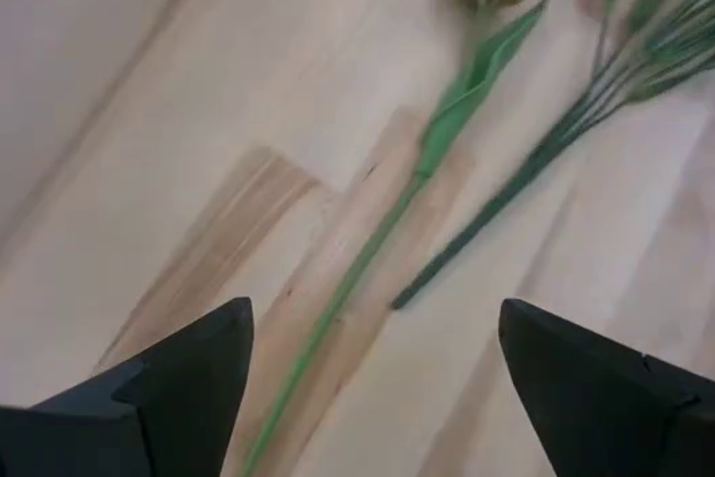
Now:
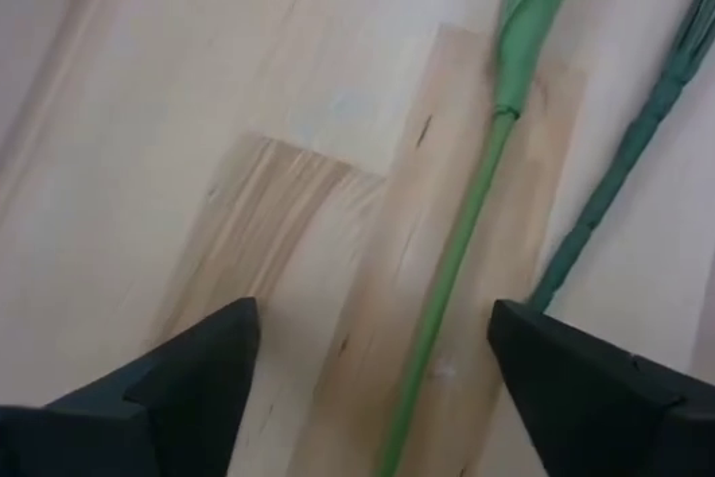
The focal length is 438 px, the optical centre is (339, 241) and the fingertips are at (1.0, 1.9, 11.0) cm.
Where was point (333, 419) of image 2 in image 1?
[269, 337]
